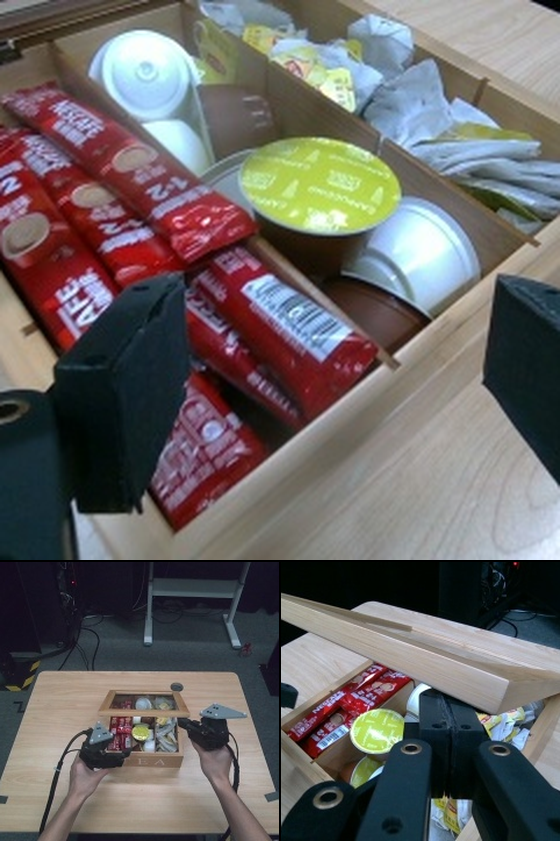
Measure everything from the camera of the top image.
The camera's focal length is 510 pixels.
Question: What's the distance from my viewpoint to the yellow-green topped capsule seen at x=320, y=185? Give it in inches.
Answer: 6.4

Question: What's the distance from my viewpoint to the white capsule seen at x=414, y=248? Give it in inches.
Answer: 7.2

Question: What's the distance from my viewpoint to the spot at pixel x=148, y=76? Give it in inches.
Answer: 8.5

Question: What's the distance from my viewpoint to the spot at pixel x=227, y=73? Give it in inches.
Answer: 9.8

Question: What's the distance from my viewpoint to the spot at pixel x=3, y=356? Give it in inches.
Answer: 5.2

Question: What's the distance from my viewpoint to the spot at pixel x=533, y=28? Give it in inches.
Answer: 16.7

